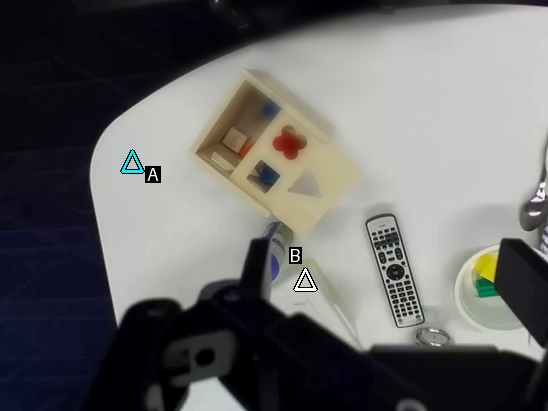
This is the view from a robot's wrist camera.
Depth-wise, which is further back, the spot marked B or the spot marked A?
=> The spot marked A
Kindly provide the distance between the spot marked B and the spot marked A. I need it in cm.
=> 36.3 cm
